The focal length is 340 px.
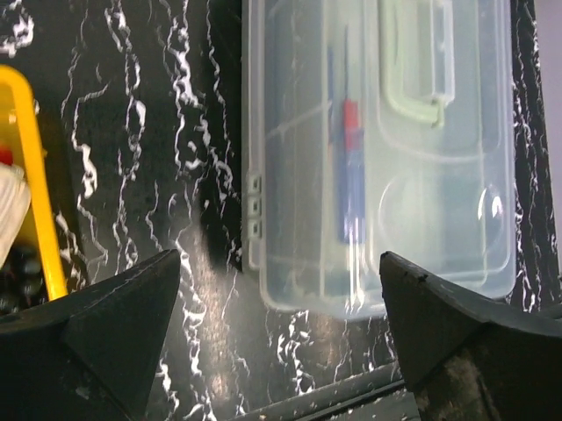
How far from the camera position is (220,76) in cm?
41.1

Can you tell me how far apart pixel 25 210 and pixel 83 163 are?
3.56 inches

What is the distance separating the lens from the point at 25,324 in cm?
6.8

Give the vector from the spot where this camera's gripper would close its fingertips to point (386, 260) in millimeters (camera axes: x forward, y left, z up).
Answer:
(-9, -45, 0)

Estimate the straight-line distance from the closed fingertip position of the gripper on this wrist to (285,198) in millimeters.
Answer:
128

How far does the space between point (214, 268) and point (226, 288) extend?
28 mm

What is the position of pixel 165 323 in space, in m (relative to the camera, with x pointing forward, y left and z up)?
(0.132, 0.045, -0.042)

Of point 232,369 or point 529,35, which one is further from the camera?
point 529,35

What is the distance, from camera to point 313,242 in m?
0.244

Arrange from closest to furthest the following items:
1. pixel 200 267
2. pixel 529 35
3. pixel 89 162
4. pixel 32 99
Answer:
pixel 32 99
pixel 89 162
pixel 200 267
pixel 529 35

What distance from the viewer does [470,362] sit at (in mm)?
78

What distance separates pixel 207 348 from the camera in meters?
0.394

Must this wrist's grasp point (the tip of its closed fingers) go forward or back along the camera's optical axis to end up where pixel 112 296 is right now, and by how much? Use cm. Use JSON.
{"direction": "back", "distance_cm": 5.7}

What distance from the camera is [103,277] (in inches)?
13.86

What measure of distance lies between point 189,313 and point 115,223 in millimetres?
128

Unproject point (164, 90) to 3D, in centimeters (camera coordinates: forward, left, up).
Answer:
(38.3, 13.2, 13.9)

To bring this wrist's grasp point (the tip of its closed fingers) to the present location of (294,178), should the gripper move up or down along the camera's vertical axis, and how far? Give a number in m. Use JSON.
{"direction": "up", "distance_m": 0.046}

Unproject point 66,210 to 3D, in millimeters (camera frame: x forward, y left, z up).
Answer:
(340, 217, 4)

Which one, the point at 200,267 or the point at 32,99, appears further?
the point at 200,267

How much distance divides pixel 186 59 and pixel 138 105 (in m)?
0.080

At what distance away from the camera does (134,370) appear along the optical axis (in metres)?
0.104

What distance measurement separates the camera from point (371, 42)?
250 mm

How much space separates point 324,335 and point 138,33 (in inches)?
16.92

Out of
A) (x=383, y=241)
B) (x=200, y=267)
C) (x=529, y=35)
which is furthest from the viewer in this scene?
(x=529, y=35)

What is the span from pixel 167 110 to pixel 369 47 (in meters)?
0.235

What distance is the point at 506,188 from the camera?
0.282 m

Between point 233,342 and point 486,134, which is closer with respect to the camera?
point 486,134
